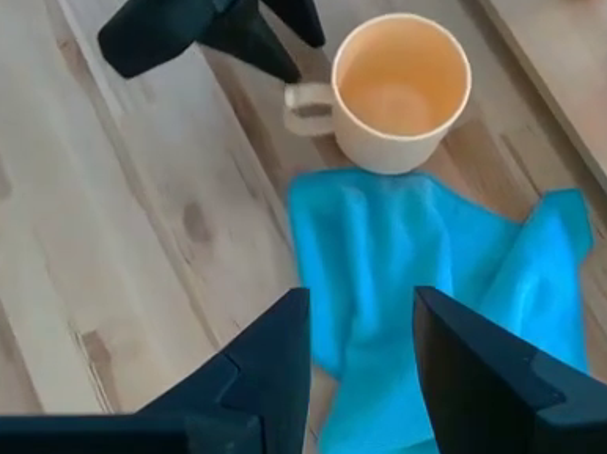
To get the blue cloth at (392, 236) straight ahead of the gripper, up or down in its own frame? Go down.
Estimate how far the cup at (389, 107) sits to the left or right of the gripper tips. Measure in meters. For the cup at (389, 107): 0.043 metres right.
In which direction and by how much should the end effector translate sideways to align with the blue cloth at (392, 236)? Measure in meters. About 0.043 metres right, I think.
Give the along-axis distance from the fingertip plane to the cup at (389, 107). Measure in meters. Estimated 0.307 metres.
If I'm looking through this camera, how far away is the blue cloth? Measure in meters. 0.381 metres or so.
